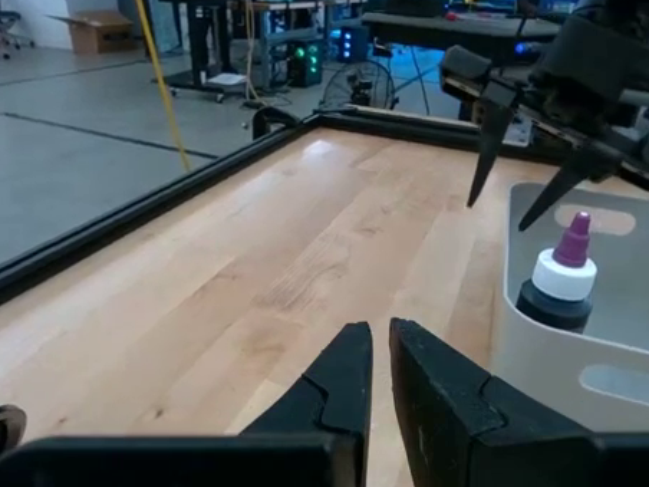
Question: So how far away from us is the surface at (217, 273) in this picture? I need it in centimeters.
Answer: 38.9 centimeters

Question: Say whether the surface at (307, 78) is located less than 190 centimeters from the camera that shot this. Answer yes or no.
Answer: No

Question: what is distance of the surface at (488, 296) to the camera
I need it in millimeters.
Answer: 375 millimeters

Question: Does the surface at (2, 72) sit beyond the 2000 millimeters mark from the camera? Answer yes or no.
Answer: Yes

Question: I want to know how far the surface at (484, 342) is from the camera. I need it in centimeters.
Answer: 32.6 centimeters

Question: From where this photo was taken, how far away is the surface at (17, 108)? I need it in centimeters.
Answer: 366.5 centimeters

